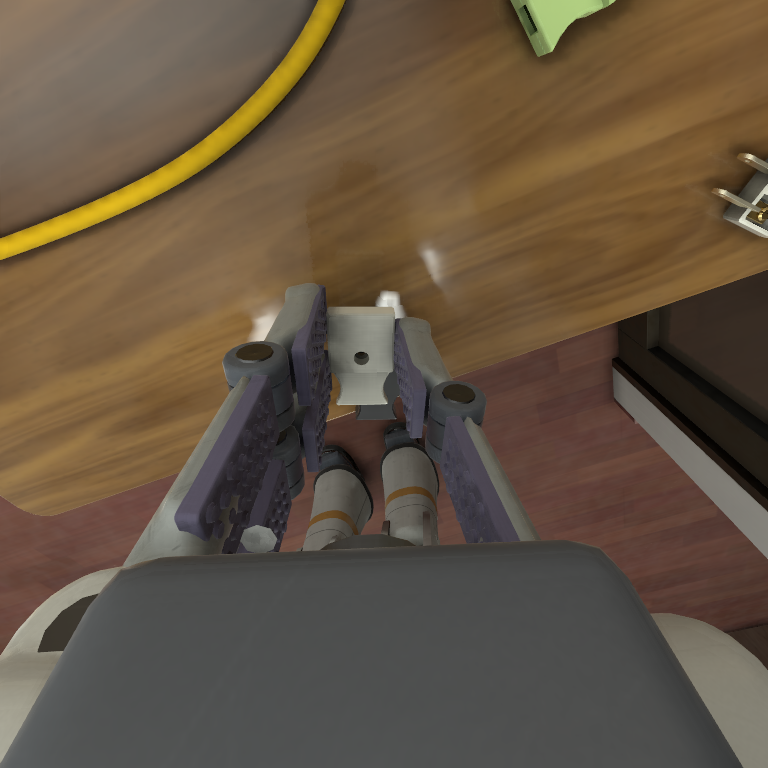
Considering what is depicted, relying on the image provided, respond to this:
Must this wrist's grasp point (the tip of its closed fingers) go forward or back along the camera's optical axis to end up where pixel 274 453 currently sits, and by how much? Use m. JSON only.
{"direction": "back", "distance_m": 0.033}

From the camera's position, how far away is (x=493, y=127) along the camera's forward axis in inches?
5.60

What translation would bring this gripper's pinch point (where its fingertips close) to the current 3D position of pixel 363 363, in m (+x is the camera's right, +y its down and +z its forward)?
(0.000, -0.001, 0.015)

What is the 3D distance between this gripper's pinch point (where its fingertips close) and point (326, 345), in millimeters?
62

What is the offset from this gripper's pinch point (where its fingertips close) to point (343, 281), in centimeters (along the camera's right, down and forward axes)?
(-1.0, -3.9, 3.9)

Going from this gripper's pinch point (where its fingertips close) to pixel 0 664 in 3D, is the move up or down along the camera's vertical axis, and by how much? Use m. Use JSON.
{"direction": "down", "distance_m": 0.034}

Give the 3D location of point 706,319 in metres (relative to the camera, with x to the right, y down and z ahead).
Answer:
(0.454, -0.091, 0.536)

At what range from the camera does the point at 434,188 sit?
6.01 inches

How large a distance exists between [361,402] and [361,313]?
0.132 ft

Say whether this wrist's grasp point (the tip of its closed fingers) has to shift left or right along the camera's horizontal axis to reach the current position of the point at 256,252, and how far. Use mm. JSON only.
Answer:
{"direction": "left", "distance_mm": 47}

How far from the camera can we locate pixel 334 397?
207mm

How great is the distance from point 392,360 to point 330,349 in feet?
0.078

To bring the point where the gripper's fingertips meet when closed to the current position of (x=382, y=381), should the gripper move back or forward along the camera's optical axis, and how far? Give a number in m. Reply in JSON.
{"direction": "forward", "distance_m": 0.021}

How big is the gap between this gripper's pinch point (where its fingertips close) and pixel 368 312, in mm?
19

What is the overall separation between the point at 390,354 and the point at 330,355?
2.3 centimetres

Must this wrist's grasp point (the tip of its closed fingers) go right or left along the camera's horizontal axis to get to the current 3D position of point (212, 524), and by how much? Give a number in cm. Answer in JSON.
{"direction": "left", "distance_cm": 1.8}

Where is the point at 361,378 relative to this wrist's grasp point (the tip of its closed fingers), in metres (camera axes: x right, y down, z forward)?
(-0.001, 0.005, 0.020)

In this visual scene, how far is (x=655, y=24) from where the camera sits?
0.422 ft

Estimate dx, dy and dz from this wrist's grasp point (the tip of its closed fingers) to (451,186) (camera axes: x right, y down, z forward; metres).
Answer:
(0.035, -0.072, 0.020)

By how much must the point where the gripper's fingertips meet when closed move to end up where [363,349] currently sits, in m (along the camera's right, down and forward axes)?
(0.000, -0.006, 0.010)
